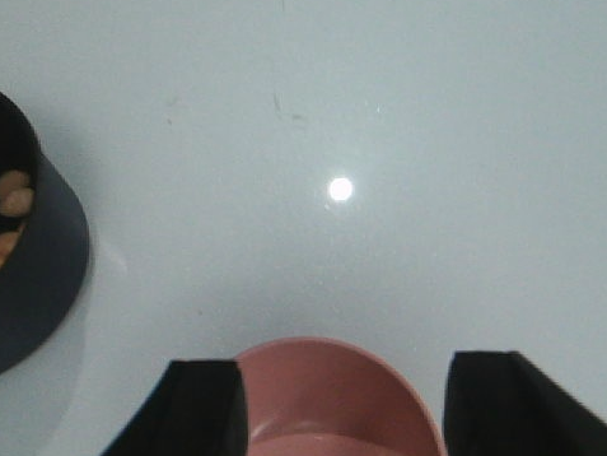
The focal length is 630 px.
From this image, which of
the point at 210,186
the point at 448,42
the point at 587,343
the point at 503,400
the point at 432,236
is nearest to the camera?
the point at 503,400

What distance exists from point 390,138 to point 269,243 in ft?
0.37

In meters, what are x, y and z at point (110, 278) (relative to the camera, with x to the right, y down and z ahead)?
(-0.120, 0.031, 0.396)

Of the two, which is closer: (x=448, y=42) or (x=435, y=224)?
(x=435, y=224)

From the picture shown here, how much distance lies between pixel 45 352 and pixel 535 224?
1.010 feet

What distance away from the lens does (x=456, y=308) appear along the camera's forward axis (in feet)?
1.22

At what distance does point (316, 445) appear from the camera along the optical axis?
0.33 meters

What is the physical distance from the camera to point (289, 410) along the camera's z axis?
334 mm

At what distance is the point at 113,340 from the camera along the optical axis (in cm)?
37.8

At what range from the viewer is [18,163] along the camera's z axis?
1.408 ft

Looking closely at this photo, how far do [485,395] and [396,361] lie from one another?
0.26 meters

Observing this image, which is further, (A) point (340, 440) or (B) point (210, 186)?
(B) point (210, 186)

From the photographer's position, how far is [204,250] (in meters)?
0.40

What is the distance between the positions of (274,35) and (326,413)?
28.6 cm

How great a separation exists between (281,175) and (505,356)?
0.32 metres

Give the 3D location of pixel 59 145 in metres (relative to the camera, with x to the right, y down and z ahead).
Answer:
(-0.168, -0.057, 0.444)

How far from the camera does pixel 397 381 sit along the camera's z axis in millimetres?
299

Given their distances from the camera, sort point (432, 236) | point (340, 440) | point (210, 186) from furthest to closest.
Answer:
point (210, 186), point (432, 236), point (340, 440)

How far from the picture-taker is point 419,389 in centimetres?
35.2

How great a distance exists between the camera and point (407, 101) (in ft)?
1.45

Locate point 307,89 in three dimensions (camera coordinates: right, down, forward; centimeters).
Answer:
(0.3, -10.0, 45.3)

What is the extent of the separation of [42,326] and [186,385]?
0.30m

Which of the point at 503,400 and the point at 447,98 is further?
the point at 447,98
